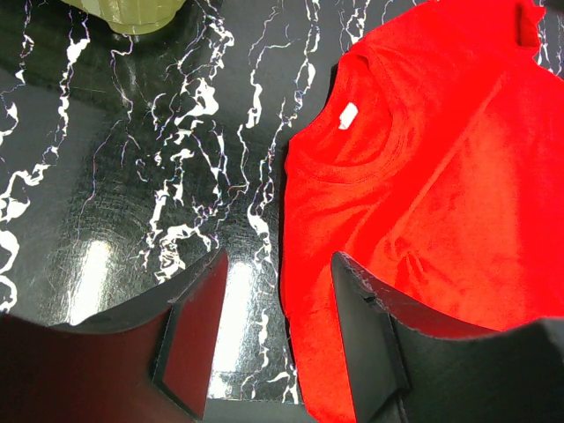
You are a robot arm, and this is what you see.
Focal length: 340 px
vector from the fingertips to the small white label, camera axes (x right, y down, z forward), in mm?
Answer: (79, -137, 253)
